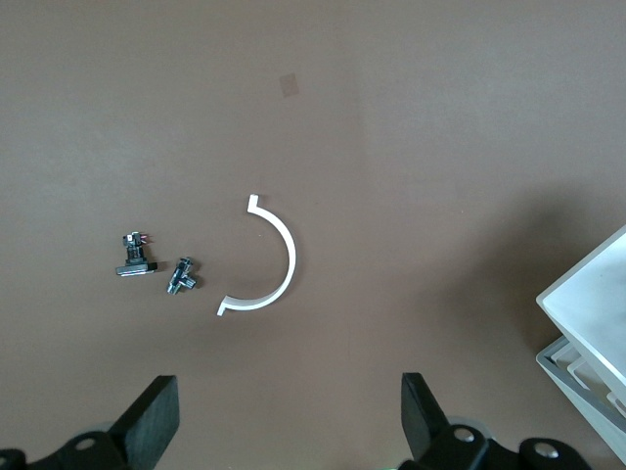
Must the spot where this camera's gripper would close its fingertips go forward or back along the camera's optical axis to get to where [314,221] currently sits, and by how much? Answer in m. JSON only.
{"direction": "forward", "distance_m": 0.408}

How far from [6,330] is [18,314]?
0.036 m

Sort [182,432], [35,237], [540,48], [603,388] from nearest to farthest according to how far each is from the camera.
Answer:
[603,388] → [540,48] → [35,237] → [182,432]

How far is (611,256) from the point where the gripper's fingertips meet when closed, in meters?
0.342

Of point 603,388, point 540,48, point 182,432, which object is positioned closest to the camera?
point 603,388

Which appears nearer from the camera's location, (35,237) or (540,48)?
(540,48)

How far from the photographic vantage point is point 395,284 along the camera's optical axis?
23.03 inches

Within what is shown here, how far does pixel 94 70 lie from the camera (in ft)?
1.786

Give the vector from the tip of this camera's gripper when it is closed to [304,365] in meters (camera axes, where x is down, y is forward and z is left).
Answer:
(0.142, 0.448, 0.008)

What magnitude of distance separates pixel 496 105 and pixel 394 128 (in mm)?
147

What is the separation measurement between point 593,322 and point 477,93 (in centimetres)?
33.5

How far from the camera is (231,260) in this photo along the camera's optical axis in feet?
1.926

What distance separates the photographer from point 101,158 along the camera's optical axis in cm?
56.7

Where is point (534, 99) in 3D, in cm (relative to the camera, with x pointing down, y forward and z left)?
(-19.8, 53.1, -30.9)

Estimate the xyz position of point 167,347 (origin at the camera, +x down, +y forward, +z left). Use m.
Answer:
(0.176, 0.615, 0.242)

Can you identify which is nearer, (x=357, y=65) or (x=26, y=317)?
(x=357, y=65)

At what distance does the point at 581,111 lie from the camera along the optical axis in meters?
0.532

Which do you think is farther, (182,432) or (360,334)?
(182,432)

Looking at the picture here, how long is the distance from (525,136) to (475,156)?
7.5 cm

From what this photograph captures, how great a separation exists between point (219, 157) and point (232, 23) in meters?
0.186

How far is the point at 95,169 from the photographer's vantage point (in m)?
0.570

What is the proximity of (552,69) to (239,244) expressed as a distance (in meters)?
0.513

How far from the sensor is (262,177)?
0.563m

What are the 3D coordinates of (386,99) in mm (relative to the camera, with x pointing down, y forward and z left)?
(-199, 538, -101)

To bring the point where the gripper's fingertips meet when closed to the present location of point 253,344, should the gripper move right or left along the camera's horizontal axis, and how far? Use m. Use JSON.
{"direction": "left", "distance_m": 0.090}

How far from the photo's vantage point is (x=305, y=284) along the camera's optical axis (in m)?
0.589

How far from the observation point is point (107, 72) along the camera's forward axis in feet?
1.786
